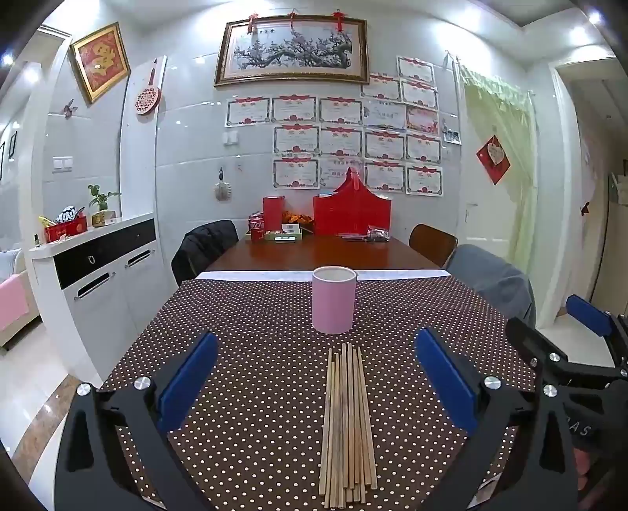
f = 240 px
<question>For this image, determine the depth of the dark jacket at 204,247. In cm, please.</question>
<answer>That's 86.5cm.</answer>
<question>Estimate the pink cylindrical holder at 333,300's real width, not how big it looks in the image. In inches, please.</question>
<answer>It's about 2.9in across.</answer>
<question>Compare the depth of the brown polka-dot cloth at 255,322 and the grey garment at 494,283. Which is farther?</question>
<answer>the grey garment</answer>
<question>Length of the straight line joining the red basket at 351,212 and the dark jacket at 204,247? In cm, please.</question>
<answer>Close to 69.8cm.</answer>
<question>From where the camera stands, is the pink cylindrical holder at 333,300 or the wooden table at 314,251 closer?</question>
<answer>Looks like the pink cylindrical holder.</answer>
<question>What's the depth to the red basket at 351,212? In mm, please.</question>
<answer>Roughly 1155mm.</answer>
